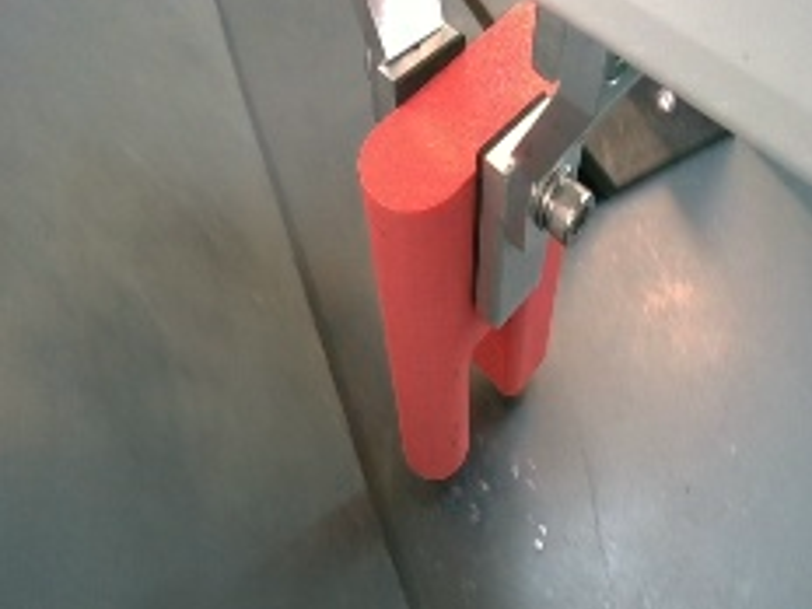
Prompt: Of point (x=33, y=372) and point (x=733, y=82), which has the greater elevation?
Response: It's point (x=733, y=82).

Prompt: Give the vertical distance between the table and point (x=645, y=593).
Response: Its height is 0 mm.

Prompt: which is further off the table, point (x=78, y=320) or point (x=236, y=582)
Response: It's point (x=78, y=320).

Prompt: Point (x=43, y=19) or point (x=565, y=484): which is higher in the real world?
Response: Point (x=43, y=19) is higher.

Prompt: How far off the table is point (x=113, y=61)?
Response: Its height is 57 mm.

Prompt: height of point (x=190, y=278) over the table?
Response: Its height is 47 mm.

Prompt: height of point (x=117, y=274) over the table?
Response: Its height is 64 mm.

